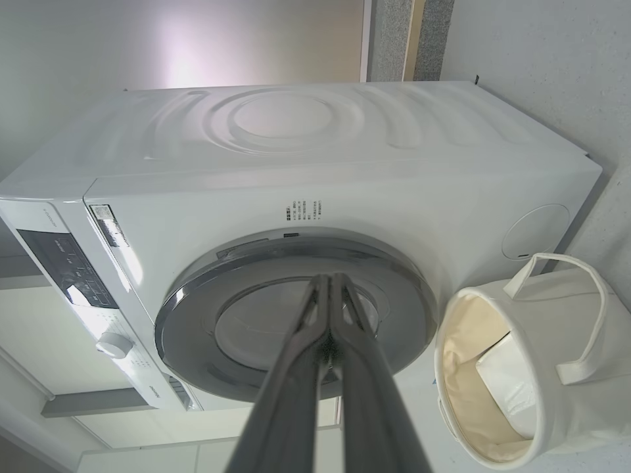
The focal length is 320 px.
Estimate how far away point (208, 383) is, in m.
0.632
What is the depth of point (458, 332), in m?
0.623
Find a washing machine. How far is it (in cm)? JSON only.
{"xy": [206, 194], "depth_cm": 39.3}
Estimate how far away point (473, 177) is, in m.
0.431
